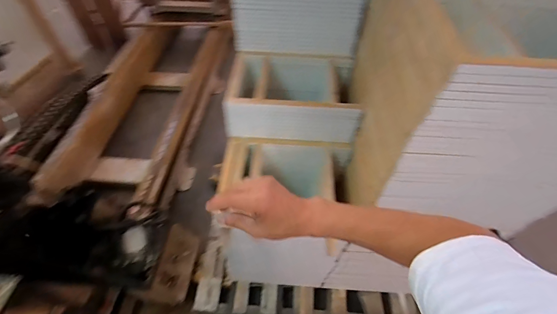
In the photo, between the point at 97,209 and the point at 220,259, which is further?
the point at 220,259

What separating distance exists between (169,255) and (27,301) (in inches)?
18.25

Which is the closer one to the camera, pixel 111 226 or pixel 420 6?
pixel 420 6

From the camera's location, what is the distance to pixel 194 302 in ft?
4.36

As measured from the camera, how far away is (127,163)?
1.90m

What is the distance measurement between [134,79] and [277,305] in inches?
80.81

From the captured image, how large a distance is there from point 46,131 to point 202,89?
1051mm

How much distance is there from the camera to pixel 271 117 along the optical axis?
35.39 inches

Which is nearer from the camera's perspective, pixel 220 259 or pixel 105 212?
pixel 105 212

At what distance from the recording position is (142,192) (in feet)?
4.69

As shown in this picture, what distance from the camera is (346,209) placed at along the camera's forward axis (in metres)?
0.39

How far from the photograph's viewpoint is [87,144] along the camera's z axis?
1858mm

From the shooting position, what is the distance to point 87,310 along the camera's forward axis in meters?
1.05

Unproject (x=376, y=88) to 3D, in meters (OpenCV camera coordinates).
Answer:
(0.254, -0.178, 0.748)

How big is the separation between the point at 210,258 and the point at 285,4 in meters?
1.14

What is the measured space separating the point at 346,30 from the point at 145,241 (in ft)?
3.58

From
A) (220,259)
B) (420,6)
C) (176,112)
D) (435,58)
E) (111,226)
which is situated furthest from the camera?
(176,112)

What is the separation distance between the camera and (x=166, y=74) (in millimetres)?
2671

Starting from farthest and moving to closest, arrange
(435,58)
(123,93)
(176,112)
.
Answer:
(123,93) > (176,112) > (435,58)

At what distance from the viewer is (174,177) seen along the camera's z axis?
6.022ft

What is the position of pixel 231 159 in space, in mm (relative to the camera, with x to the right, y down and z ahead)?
(-147, 9, 899)

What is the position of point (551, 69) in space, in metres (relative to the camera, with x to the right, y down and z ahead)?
(0.356, -0.115, 0.376)

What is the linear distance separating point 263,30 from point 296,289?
1.11 meters
